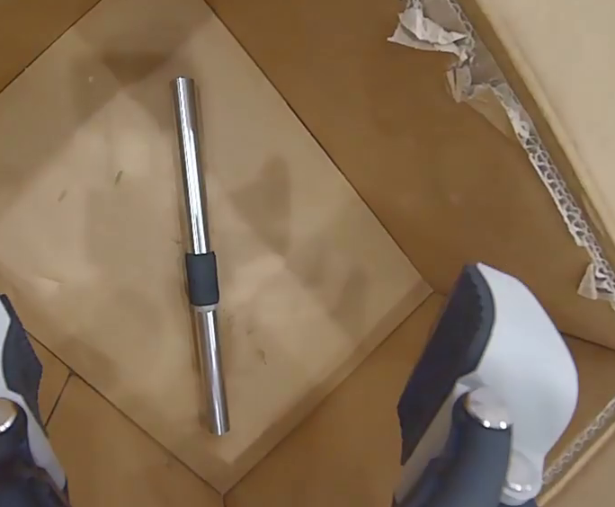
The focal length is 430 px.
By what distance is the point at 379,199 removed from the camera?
28.2 cm

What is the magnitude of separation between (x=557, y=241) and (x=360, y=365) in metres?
0.18

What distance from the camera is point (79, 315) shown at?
25.5cm

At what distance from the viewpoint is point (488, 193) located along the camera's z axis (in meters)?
0.19

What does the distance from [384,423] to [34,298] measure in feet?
0.74

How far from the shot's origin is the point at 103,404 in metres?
0.26

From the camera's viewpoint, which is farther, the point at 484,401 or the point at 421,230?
the point at 421,230

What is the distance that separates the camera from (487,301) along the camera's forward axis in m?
0.09

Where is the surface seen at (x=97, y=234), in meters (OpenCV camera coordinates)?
(-0.129, -0.009, 0.252)

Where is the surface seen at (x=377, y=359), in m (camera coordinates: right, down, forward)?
(0.047, 0.078, 0.316)

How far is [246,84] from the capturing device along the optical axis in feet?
0.88

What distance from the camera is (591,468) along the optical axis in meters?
0.19

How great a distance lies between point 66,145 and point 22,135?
0.03 metres

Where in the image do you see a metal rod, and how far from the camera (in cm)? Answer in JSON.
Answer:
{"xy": [193, 199], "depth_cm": 25.6}

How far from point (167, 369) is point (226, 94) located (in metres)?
0.18

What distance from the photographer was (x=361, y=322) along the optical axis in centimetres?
32.0

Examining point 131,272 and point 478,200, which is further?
point 131,272

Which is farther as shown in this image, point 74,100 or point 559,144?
point 74,100
